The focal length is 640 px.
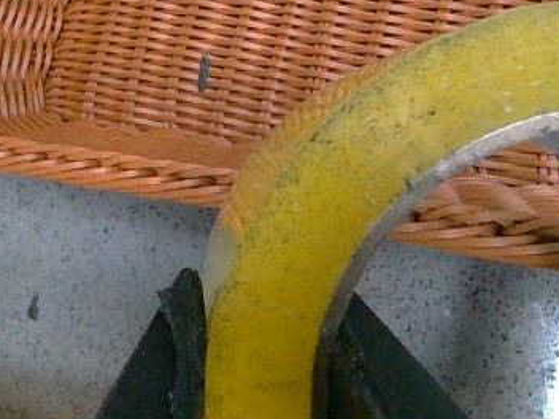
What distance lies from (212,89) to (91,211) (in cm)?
8.3

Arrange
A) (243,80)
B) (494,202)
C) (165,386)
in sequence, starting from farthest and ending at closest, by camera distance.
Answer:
1. (243,80)
2. (494,202)
3. (165,386)

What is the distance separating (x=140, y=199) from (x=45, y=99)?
0.237 ft

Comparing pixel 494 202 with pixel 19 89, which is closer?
pixel 494 202

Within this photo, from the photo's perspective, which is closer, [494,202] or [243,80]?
[494,202]

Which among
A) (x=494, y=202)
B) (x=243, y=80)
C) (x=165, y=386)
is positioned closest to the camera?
(x=165, y=386)

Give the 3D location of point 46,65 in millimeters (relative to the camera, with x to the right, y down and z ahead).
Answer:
(-118, -73, 306)

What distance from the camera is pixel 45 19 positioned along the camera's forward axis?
0.305m

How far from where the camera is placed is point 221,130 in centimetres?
28.4

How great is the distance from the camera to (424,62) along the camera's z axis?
0.082 metres

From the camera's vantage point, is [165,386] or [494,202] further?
[494,202]

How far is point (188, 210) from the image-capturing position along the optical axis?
290 millimetres

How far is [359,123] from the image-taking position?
0.081 metres

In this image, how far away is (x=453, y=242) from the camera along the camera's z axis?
201 millimetres

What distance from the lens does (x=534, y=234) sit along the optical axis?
198 millimetres

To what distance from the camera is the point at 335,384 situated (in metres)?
0.086

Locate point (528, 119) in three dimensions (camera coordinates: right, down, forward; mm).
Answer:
(31, -11, 84)

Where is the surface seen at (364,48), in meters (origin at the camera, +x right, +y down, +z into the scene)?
(0.036, -0.070, 0.277)

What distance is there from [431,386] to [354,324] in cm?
1.3

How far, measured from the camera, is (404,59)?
83 millimetres

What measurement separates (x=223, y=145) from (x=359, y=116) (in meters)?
0.195

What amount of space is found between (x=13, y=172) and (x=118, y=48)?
0.092 metres

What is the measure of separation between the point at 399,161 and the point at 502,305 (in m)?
0.191
